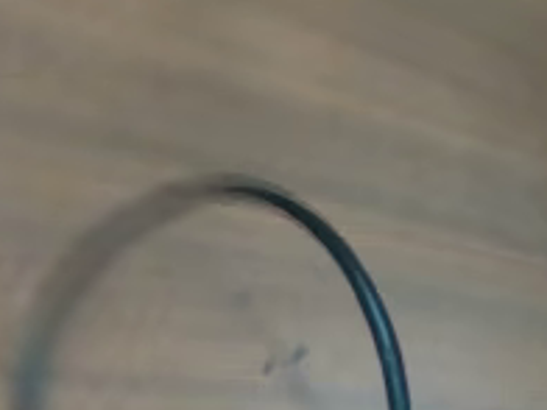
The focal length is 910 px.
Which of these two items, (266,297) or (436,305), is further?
(436,305)

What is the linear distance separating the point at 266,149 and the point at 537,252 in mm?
190

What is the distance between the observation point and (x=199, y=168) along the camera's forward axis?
1.371 ft

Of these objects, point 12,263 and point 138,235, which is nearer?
point 12,263

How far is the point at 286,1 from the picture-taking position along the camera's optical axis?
0.48 metres

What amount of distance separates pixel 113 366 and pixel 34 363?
0.102 ft

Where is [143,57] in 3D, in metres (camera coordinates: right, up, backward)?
(-0.058, 0.067, -0.420)

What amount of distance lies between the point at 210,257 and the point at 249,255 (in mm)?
20

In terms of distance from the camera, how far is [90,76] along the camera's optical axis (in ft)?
1.32

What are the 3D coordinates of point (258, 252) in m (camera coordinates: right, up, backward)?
(-0.006, -0.022, -0.421)

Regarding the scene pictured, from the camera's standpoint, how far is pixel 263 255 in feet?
1.39

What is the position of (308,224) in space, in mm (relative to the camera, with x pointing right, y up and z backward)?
(18, -10, -442)

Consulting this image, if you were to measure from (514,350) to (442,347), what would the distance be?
2.17 inches

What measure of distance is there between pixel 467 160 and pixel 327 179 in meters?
0.10

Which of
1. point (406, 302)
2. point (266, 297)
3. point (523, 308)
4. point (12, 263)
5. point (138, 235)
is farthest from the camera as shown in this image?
point (523, 308)

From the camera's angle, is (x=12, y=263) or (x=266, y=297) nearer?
(x=12, y=263)

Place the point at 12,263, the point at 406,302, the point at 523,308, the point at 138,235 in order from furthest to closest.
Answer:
1. the point at 523,308
2. the point at 406,302
3. the point at 138,235
4. the point at 12,263

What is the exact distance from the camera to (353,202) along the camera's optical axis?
46.2cm

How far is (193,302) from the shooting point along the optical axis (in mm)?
395

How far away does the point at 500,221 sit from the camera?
51.7 cm

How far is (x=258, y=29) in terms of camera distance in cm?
46.2

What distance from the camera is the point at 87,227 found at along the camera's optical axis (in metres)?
0.38

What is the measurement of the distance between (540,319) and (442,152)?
112 mm
